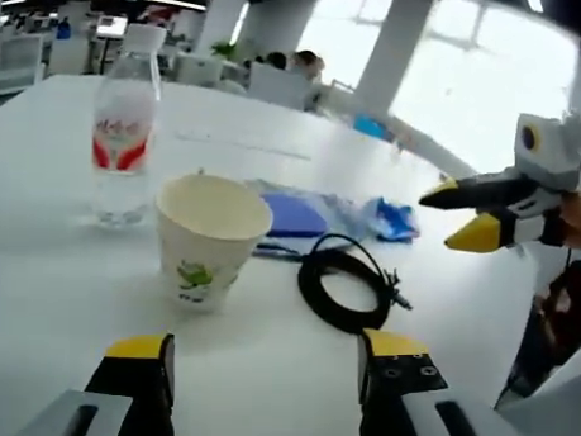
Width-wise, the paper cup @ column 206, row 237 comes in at 61mm.
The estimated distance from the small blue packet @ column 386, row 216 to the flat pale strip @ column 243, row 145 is 298mm.
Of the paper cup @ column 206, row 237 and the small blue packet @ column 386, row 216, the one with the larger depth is the small blue packet.
